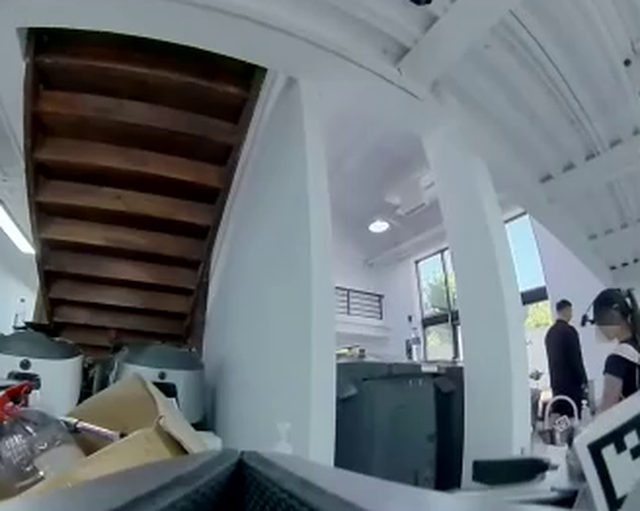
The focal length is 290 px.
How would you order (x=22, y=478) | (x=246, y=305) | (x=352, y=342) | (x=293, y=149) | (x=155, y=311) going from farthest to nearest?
(x=352, y=342) > (x=155, y=311) > (x=246, y=305) > (x=293, y=149) > (x=22, y=478)

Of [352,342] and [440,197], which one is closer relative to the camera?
[440,197]

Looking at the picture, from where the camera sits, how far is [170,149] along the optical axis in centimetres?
156.4

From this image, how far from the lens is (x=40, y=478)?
370 mm

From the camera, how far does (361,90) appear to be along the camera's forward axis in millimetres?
1507

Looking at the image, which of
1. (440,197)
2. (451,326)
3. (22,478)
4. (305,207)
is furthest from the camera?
(451,326)

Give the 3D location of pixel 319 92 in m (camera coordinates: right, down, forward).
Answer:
(0.024, -0.823, 1.469)

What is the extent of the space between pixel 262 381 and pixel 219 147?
1.31 m

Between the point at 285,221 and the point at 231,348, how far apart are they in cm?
83.9

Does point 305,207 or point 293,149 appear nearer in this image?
point 305,207

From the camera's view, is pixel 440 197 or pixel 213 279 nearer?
pixel 440 197

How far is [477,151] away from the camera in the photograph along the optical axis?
1.69 metres

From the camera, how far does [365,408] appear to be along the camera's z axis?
0.99m

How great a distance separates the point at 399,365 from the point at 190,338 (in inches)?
73.46

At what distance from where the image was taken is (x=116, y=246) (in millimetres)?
1621

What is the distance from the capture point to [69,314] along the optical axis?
1.74 metres

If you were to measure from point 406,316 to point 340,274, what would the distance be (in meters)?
1.71

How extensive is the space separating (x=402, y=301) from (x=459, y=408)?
5273 millimetres

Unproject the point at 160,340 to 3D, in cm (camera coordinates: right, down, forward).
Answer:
(-131.6, 69.2, 214.0)

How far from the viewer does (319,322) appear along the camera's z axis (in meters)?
0.93

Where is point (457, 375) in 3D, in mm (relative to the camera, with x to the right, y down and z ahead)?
(726, 577, 1427)

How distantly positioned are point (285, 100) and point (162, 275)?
4.632ft

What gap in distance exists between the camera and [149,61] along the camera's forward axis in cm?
123.6
